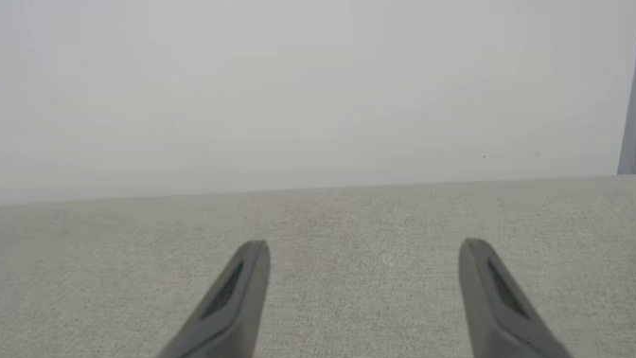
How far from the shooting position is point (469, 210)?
1.237 feet

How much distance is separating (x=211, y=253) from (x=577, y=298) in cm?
25.8

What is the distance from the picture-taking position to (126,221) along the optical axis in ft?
1.478

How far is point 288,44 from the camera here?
578 millimetres

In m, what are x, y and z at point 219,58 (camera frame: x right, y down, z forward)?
(-0.123, -0.152, 0.599)

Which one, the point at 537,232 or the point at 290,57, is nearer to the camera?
the point at 537,232

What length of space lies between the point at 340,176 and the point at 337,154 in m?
0.034

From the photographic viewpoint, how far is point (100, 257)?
1.294 ft

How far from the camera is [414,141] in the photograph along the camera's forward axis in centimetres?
61.4

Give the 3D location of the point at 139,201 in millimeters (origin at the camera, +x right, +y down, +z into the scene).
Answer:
(-181, 23, 493)

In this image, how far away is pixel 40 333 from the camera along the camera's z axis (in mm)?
320

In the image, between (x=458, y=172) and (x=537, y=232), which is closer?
(x=537, y=232)

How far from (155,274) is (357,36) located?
357 millimetres

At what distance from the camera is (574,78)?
1.781 feet

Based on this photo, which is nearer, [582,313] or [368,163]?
[582,313]

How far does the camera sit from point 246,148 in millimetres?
654

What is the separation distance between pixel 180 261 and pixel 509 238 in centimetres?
24.8

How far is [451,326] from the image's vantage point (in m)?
0.266

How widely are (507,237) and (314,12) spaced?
355 mm

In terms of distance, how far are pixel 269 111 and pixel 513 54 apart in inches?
12.36

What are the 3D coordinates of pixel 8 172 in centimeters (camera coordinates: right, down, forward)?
(-46.2, -0.9, 72.8)
